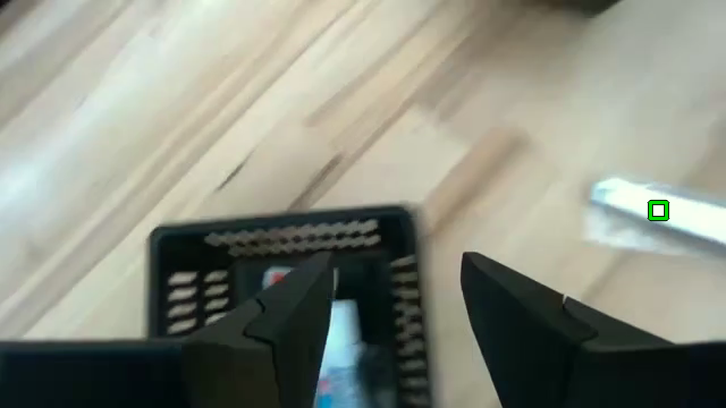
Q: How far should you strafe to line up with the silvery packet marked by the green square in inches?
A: right by 5.2
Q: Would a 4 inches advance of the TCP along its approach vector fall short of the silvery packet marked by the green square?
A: no
